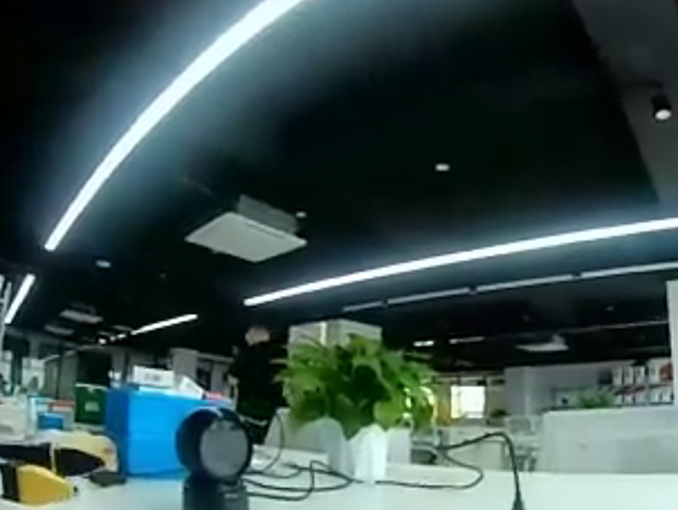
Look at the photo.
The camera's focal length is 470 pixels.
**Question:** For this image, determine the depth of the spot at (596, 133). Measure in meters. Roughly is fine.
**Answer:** 2.76 meters

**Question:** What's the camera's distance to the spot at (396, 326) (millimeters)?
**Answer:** 5610 millimeters

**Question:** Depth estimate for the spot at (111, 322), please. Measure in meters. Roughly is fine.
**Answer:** 6.82 meters

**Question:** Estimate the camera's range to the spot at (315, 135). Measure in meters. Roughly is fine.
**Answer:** 3.34 meters

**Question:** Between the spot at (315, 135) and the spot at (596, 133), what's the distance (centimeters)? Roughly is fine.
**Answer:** 192 centimeters

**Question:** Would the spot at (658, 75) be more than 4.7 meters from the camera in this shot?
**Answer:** No

